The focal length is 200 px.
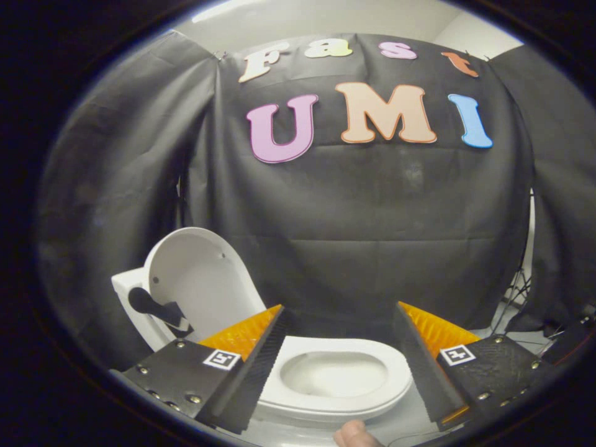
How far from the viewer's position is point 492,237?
1.664 ft

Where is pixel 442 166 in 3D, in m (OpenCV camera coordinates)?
(0.502, -0.249, 0.570)

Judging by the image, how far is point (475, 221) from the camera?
53.2 centimetres

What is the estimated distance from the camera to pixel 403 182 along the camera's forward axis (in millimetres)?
625

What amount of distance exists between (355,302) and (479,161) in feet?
2.648

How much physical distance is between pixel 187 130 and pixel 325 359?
43.51 inches

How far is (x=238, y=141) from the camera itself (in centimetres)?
82.9

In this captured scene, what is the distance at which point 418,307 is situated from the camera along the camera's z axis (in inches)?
24.14

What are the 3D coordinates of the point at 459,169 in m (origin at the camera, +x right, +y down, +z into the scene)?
(0.572, -0.240, 0.546)

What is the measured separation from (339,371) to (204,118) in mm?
1271

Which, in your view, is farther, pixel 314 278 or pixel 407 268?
pixel 314 278

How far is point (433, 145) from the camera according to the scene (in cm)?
57.4

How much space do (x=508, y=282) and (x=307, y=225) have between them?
0.949 m

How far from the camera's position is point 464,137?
1.712 feet

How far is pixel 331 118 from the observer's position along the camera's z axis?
0.682 metres

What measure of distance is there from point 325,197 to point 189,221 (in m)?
0.559

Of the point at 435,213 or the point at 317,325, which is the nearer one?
the point at 435,213

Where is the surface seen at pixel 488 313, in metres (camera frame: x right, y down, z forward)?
(0.835, 0.481, 0.526)

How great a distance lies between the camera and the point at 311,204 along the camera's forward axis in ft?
2.420

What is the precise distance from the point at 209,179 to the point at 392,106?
2.698ft

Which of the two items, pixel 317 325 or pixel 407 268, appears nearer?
pixel 407 268
